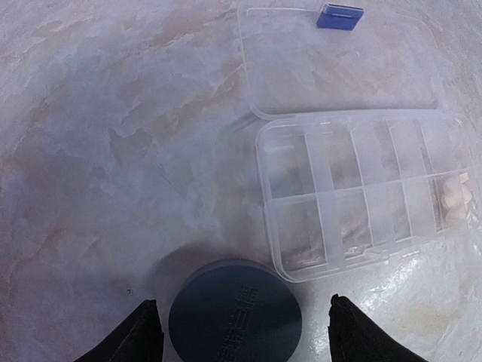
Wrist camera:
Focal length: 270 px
Input: Sideways adjustment for the dark round cap near column 235, row 313? Give it in centimeters.
Output: left 0.4 cm
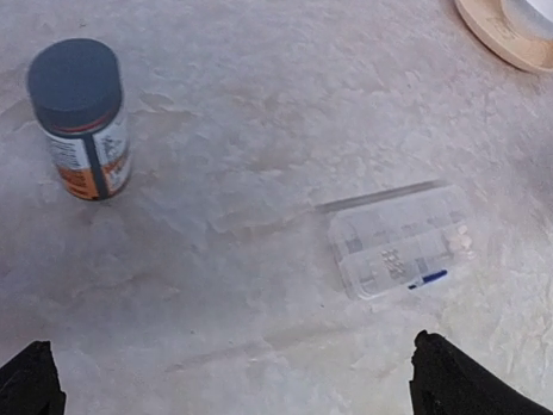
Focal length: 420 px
Input: Sideways adjustment for the lid near column 74, row 76?
A. left 8.1 cm
B. right 8.1 cm
Output: A
